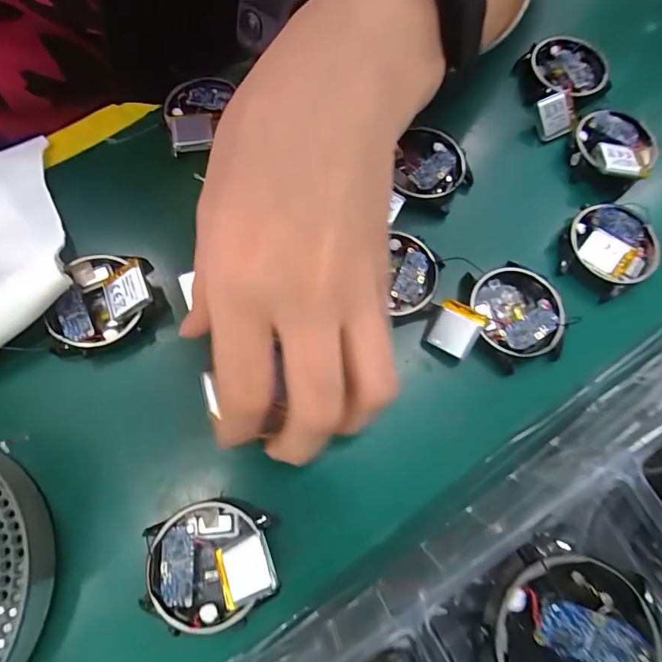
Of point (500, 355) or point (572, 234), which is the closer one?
point (500, 355)

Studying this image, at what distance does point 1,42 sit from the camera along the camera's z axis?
0.22 meters

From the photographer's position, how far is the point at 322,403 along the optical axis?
0.465 feet

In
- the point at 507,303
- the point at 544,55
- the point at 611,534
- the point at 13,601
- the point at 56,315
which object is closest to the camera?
the point at 611,534

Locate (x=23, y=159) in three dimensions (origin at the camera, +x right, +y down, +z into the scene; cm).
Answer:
(-15.9, -8.8, 22.1)

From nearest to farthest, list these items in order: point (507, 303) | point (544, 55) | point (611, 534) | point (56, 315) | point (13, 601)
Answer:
point (611, 534) → point (13, 601) → point (56, 315) → point (507, 303) → point (544, 55)

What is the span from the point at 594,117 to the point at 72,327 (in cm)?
29.4

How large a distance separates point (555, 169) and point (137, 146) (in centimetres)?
36.2

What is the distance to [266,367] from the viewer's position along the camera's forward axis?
0.455ft

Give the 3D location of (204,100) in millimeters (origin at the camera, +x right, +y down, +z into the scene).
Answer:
(-70, -127, 236)

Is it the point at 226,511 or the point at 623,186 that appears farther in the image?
the point at 623,186

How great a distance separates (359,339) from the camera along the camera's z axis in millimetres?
141

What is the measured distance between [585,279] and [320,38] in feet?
0.55

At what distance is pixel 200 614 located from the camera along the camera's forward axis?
0.531ft

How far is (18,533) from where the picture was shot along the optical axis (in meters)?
0.17

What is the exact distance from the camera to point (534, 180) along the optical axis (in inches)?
17.02

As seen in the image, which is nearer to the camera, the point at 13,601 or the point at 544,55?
the point at 13,601

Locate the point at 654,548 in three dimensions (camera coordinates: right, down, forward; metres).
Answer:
(0.100, 0.067, 0.132)

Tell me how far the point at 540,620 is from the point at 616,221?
7.74 inches

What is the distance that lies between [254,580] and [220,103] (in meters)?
0.23

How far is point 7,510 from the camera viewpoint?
6.62 inches

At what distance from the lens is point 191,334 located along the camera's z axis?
0.599ft

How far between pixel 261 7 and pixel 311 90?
7.2 cm
